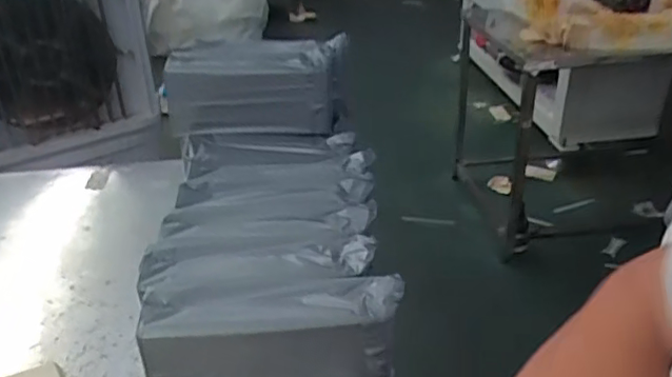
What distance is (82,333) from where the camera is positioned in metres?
0.92

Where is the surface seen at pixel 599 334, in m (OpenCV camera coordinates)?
(0.193, 0.107, 0.444)

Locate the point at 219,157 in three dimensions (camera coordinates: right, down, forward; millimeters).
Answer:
(-211, -56, 1102)

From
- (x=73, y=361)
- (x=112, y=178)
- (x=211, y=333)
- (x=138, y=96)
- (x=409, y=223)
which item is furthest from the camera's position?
(x=409, y=223)

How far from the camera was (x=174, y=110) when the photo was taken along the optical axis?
1182 millimetres

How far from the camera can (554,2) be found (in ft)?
8.72

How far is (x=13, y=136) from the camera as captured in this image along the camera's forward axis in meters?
2.19

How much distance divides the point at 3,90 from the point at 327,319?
1.89 m

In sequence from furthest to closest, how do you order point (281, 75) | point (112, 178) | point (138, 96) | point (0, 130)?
point (138, 96) > point (0, 130) > point (112, 178) > point (281, 75)

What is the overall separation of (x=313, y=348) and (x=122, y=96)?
190.0cm

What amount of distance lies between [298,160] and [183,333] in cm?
46.4

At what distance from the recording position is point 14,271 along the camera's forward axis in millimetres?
1057

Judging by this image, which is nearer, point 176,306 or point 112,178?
point 176,306

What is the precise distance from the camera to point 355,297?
2.440 feet

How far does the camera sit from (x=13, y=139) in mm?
2185

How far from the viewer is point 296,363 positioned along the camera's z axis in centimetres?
74.2

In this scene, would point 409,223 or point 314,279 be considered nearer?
point 314,279

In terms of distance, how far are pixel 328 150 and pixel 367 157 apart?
0.10 meters

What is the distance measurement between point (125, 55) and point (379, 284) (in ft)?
6.30

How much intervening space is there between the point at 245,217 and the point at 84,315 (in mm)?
302

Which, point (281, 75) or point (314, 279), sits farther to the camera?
point (281, 75)

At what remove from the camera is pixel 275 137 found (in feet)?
3.90

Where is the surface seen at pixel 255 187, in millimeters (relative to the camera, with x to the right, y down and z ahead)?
(-133, -1, 1001)
